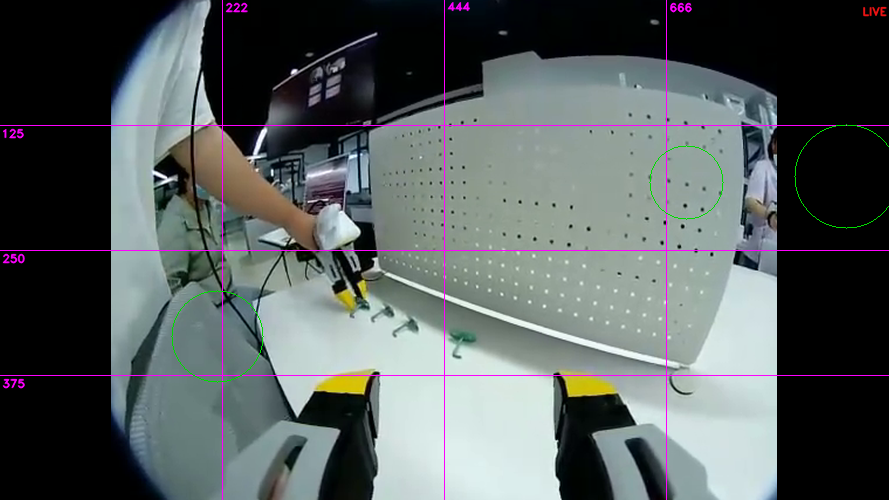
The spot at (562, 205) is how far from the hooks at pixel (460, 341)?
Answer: About 24.6 centimetres, straight-line.
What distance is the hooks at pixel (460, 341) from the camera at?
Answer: I'd say 35.8 centimetres.
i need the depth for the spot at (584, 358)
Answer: 28.9 centimetres from the camera.
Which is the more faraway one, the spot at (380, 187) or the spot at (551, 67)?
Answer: The spot at (551, 67) is deeper.
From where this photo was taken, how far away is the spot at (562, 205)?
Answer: The camera is 30.0 centimetres from the spot at (562, 205).
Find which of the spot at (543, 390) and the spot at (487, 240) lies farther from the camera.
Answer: That's the spot at (487, 240).
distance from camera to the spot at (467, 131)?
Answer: I'd say 36.8 centimetres.
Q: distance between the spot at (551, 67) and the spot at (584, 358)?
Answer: Best guess: 310.3 centimetres.
